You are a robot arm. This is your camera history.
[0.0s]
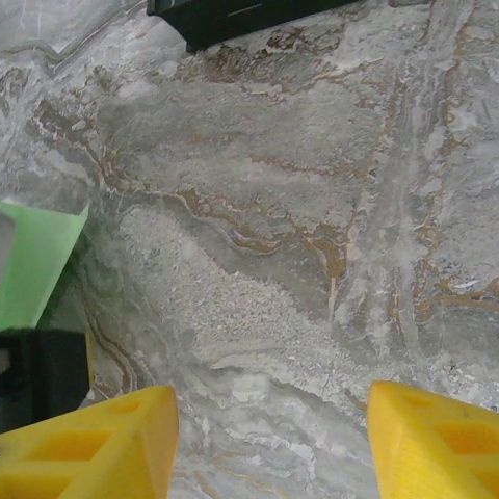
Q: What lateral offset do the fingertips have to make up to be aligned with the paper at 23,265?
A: From here, 7.3 inches left.
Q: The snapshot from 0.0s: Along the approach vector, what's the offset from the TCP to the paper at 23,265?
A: Roughly 7.9 inches ahead of the tips.
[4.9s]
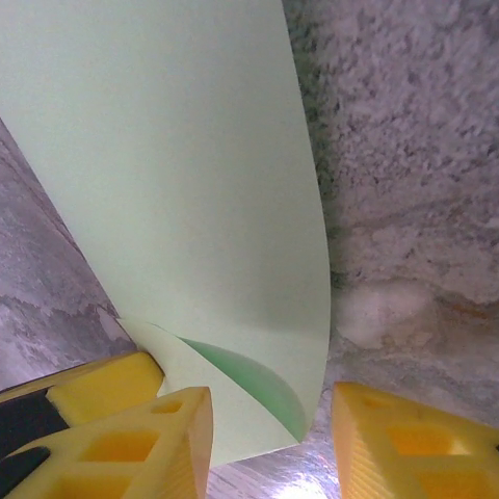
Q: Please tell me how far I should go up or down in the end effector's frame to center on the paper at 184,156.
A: You need 2.0 inches up.
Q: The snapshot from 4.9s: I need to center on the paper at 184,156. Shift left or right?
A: Pretty sure it's left.
